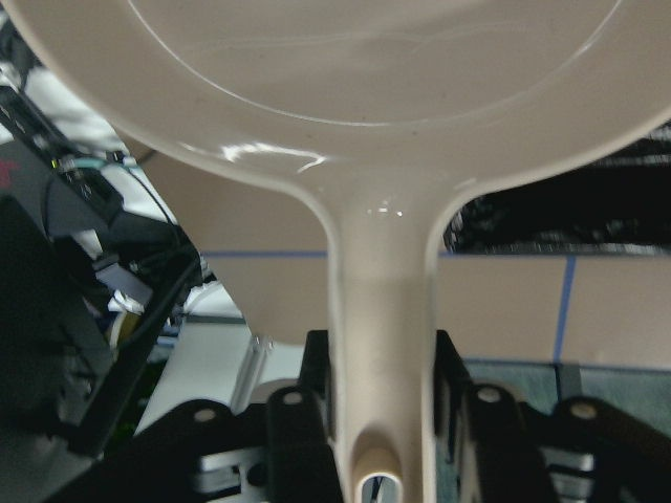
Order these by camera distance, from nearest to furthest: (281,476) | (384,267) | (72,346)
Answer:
(281,476)
(384,267)
(72,346)

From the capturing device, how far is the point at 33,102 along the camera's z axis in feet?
1.741

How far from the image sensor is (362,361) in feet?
0.441

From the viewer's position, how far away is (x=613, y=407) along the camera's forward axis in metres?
0.103

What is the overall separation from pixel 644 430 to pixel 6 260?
626 millimetres

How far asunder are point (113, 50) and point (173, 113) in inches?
1.00

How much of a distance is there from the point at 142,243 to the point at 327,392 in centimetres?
62.6

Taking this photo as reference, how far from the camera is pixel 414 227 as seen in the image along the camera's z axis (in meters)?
0.135

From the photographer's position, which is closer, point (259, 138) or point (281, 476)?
point (281, 476)

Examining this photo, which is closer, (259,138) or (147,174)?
(259,138)

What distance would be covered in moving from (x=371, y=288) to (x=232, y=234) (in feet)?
1.522

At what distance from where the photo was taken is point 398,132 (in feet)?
0.537

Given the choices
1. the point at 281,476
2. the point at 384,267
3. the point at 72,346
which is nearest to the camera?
the point at 281,476

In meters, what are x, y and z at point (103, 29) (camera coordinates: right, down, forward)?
(-0.071, -0.066, 0.145)

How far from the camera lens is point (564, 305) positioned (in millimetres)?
580

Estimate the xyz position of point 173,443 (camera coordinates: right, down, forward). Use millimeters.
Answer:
(-31, 36, 91)

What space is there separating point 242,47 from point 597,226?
353 mm

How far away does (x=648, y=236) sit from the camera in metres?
0.405

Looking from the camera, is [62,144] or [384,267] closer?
[384,267]

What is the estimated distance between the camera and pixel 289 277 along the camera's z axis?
61.7 cm

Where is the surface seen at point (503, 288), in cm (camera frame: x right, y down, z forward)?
(19.5, 4.6, 57.8)

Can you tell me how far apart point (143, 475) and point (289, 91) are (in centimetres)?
13.0

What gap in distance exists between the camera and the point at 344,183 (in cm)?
14.1
